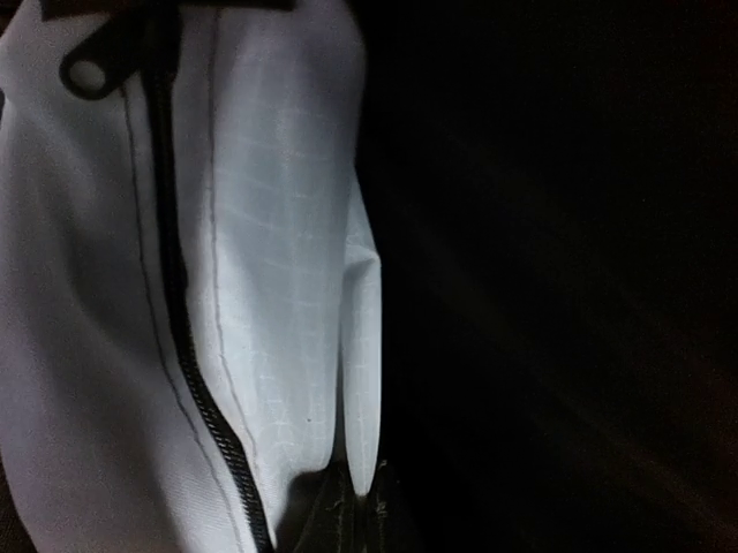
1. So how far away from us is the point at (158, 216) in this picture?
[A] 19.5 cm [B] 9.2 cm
[B]
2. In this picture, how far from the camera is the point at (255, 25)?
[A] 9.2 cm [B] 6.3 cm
[A]
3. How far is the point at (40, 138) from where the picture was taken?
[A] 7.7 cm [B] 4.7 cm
[A]
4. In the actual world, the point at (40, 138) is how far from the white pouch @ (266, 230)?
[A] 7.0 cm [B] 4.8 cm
[A]
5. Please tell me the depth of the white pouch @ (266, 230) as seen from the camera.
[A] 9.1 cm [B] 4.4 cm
[A]
